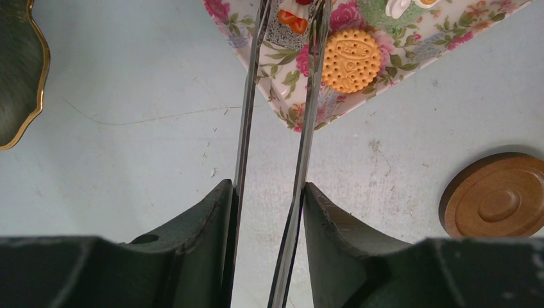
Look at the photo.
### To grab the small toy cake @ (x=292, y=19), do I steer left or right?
right

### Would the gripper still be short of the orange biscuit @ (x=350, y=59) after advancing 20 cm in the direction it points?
no

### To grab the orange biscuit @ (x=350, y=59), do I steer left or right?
right

